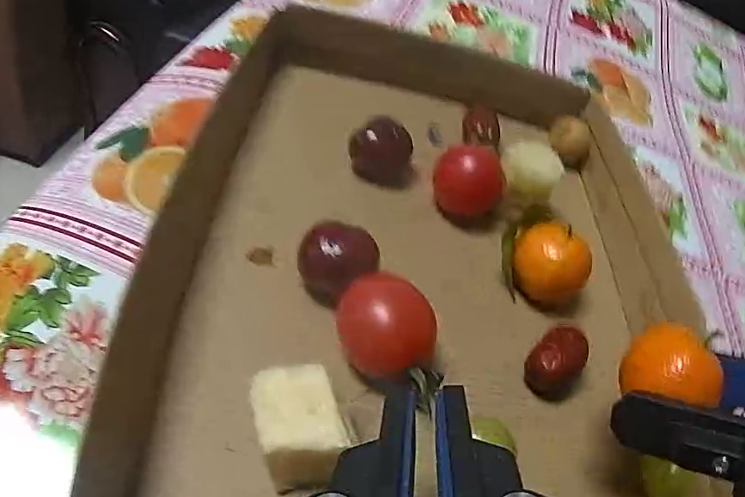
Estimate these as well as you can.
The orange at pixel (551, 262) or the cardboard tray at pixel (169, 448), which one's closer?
the cardboard tray
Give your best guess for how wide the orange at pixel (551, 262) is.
3cm
